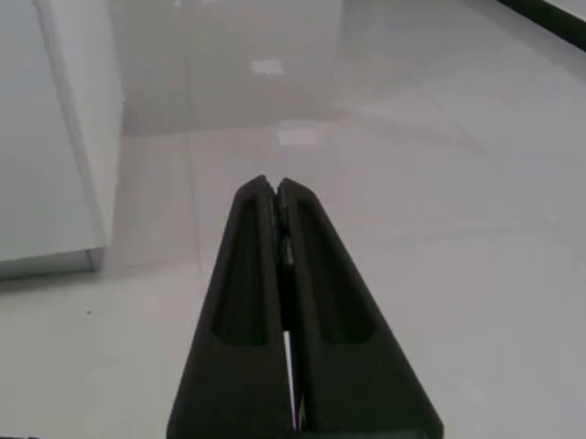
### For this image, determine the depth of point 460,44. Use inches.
About 68.4 in

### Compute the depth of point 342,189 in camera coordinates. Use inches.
About 45.1 in

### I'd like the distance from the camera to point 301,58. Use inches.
About 50.9 in

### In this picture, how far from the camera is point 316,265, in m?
About 0.094 m

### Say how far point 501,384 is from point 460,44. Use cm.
About 127.6 cm

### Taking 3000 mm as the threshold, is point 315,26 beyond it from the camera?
Nope

